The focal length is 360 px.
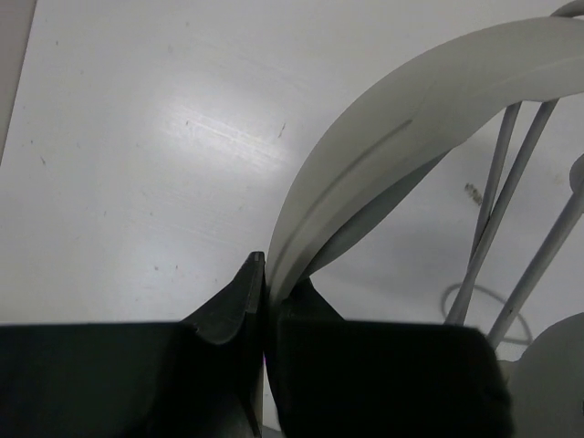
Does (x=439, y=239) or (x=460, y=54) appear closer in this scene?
(x=460, y=54)

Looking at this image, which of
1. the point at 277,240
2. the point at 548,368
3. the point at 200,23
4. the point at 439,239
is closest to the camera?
the point at 277,240

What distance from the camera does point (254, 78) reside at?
1.322 ft

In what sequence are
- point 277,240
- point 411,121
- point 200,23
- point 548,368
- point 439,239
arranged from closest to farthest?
point 411,121, point 277,240, point 548,368, point 200,23, point 439,239

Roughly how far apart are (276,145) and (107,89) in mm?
203

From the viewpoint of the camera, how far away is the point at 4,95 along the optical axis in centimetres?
39.8

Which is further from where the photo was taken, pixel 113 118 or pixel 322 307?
pixel 113 118

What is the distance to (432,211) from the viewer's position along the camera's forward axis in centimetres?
42.7

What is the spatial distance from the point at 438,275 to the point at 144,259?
1.195 ft

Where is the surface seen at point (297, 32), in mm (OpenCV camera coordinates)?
(7, -210, 394)

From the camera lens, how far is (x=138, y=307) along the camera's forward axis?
0.455m

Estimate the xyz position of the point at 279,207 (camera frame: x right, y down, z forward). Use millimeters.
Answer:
(-15, -18, 429)

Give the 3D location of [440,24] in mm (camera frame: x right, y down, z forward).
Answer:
(163, -218, 390)

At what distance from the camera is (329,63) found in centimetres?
39.9

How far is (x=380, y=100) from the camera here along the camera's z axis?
0.297 ft

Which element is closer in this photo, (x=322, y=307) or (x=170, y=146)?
(x=322, y=307)

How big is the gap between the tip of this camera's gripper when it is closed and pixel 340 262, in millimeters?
300

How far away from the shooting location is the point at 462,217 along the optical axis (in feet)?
1.404

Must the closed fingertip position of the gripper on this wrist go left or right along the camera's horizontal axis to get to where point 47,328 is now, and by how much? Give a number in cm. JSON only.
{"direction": "left", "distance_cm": 1.8}

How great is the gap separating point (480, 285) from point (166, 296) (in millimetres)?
393

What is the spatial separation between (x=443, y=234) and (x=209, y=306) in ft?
1.299

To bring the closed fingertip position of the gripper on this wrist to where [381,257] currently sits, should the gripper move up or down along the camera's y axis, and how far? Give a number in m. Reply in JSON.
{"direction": "down", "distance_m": 0.027}

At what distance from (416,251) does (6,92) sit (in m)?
0.508

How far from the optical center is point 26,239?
44.1 centimetres

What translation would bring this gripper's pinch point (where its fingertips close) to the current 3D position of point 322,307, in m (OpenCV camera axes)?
(0.014, 0.005, -0.059)

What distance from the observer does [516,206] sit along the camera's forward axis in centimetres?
42.4

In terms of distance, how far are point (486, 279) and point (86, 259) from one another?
499 mm
